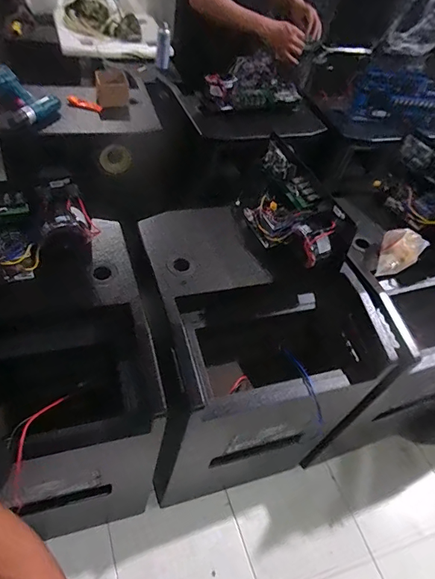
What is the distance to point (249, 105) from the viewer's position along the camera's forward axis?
1416 millimetres

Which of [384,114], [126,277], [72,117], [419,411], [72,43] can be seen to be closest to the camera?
[126,277]

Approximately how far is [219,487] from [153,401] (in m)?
0.664

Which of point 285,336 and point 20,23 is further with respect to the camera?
point 20,23

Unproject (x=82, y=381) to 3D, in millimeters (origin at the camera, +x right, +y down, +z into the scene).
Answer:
(-314, 214, 969)

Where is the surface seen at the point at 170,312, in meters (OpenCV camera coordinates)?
(-0.100, 0.050, 0.899)

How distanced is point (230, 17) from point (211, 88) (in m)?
0.267

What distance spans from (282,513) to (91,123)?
1.337 m

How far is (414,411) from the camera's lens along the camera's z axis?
53.32 inches

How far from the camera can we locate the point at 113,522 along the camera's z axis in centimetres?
122.5

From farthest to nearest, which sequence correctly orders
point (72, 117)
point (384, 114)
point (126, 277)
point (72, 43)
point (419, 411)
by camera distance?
point (72, 43)
point (384, 114)
point (419, 411)
point (72, 117)
point (126, 277)

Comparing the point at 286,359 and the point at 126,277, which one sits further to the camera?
the point at 286,359

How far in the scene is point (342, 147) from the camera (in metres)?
1.506

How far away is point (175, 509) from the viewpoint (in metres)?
1.300

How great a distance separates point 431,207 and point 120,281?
855 millimetres

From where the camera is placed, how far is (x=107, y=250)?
0.937 m

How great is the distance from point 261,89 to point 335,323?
34.09 inches

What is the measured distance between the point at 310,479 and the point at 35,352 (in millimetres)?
1035

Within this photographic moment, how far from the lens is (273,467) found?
1351 millimetres

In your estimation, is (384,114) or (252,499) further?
(384,114)

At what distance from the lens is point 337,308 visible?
102.7 cm

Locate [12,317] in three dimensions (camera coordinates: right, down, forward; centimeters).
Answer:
(-40.6, 5.6, 82.2)

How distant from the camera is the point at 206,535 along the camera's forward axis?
1.279 metres
